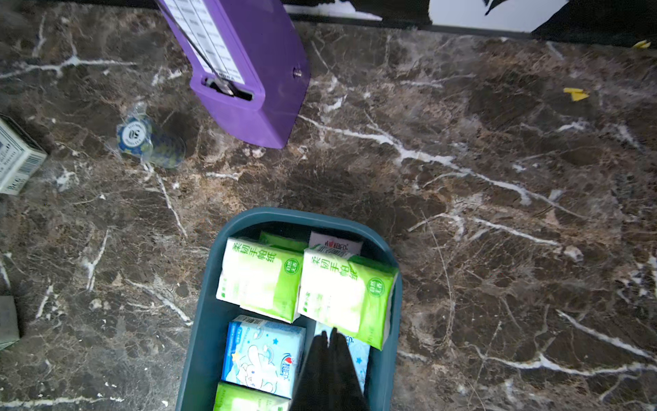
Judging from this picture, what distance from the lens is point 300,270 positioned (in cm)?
19.1

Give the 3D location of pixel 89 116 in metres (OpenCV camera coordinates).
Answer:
(-0.320, -0.120, 0.312)

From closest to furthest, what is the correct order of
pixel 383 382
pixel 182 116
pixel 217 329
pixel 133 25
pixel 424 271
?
pixel 383 382 < pixel 217 329 < pixel 424 271 < pixel 182 116 < pixel 133 25

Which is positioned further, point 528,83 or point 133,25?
point 133,25

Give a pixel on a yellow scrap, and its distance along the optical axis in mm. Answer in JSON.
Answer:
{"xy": [575, 93], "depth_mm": 251}

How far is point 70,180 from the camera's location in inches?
11.86

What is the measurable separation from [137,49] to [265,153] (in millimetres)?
240

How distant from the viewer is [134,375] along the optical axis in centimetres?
25.9

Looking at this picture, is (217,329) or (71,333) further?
(71,333)

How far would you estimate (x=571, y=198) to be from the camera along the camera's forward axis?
0.778ft

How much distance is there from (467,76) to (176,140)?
1.142ft

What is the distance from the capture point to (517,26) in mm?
263

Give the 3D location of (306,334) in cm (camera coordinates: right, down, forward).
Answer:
(-1.9, 11.7, 23.4)

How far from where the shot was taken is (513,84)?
0.259 metres

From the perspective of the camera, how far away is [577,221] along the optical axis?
0.234 metres

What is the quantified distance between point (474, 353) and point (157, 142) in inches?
15.16

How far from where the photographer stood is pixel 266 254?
19.6 centimetres

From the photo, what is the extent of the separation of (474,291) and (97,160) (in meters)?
0.477
